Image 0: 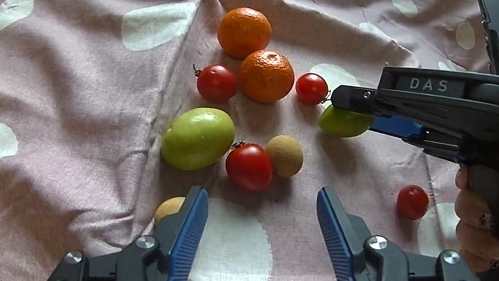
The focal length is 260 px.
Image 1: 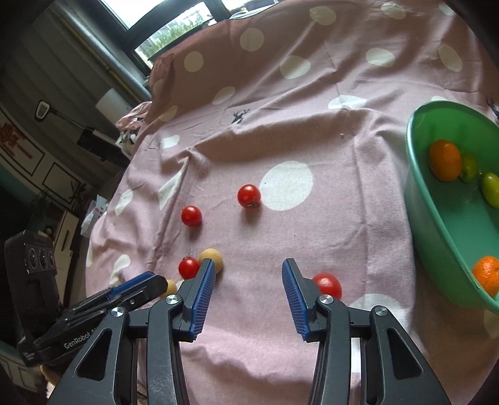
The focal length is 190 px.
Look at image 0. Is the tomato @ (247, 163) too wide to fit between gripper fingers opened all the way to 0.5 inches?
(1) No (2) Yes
2

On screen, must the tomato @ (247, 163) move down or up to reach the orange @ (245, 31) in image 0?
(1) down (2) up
2

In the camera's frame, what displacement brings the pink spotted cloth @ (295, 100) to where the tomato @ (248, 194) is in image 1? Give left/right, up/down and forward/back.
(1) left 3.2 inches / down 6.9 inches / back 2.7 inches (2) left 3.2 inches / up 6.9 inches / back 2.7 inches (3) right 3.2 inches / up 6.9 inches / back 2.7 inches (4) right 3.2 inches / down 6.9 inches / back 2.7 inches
1

